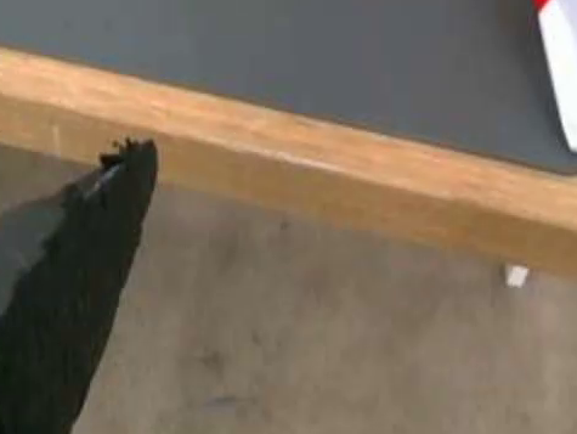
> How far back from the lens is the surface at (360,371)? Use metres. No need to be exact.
1.09
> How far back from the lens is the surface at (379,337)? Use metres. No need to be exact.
1.12
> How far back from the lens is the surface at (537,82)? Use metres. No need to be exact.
0.26
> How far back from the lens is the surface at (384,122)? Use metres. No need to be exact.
0.24
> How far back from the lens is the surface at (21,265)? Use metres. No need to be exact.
0.09
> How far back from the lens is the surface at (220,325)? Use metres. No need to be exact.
1.11
